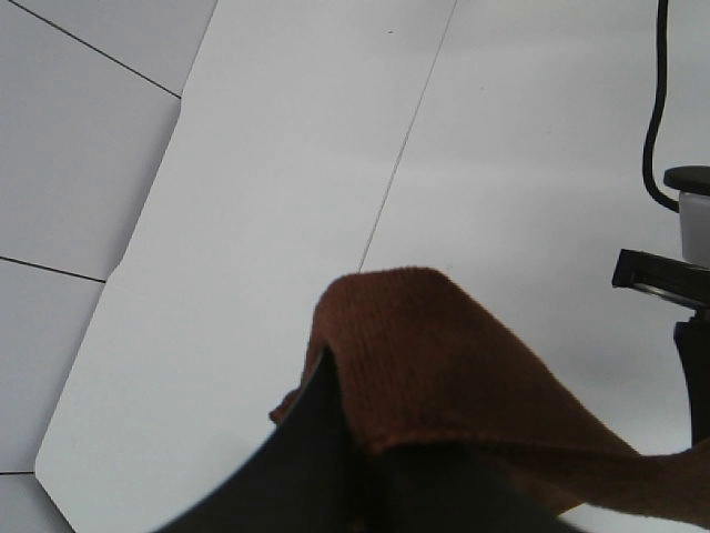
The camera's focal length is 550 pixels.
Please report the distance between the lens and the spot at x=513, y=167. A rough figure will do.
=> The estimated depth of the spot at x=513, y=167 from the camera is 62 centimeters.
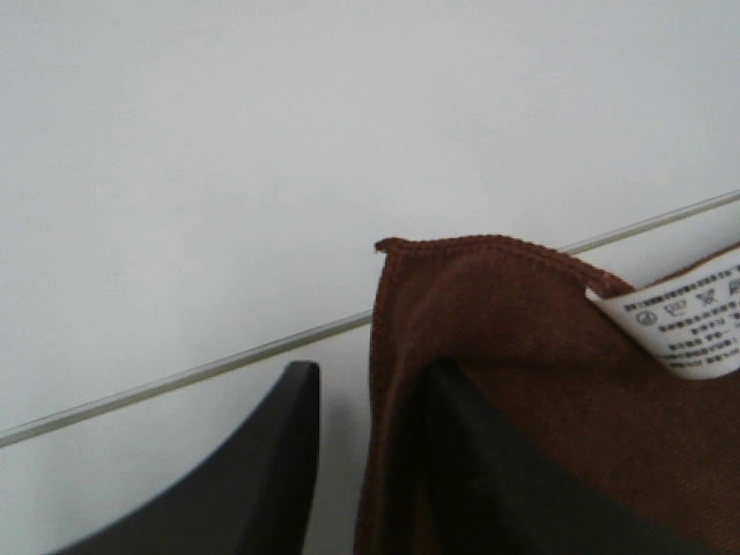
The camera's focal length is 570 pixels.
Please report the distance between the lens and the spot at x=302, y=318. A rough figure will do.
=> The estimated depth of the spot at x=302, y=318 from the camera is 19 centimeters.
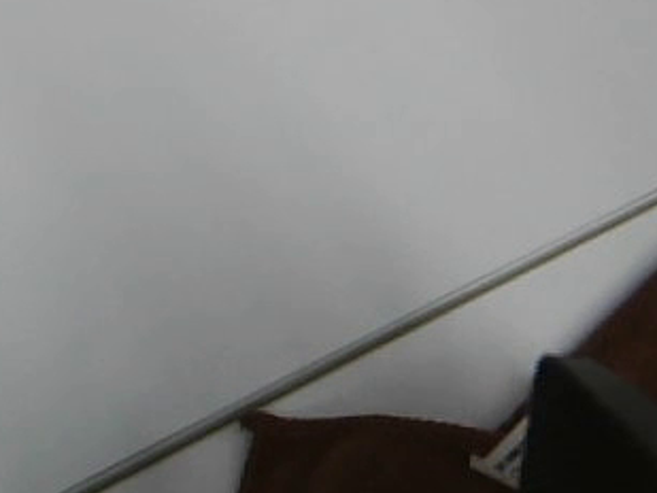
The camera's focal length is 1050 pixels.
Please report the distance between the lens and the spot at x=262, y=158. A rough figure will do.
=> The estimated depth of the spot at x=262, y=158 from the camera is 27 centimeters.
